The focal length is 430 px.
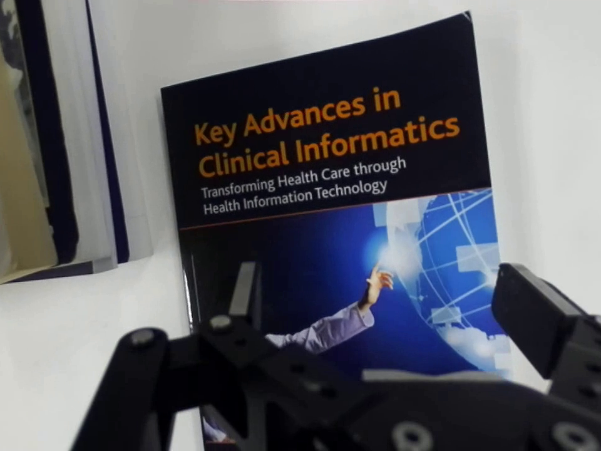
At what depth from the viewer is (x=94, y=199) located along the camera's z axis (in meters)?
0.197

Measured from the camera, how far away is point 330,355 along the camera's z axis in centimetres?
20.6

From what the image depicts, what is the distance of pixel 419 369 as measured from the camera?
0.644 ft

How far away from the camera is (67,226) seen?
0.187 meters

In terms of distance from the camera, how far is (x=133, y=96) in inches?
9.48

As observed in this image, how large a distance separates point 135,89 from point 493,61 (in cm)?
18.6

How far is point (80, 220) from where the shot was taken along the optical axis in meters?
0.187

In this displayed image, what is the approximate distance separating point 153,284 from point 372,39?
17.4 cm

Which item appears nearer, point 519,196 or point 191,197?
point 519,196

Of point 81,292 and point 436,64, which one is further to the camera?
point 81,292

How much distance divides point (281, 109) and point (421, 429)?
16.4cm

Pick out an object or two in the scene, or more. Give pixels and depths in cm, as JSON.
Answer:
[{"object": "dark paperback", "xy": [329, 150], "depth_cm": 20.2}]

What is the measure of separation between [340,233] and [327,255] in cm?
1.2

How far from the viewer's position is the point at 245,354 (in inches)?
3.95

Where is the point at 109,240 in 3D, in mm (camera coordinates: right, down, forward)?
(-92, 7, 205)

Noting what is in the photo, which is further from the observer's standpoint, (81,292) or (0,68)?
(81,292)

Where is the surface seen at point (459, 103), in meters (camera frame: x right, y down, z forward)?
(0.069, -0.053, 0.188)

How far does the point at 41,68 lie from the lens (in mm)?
189
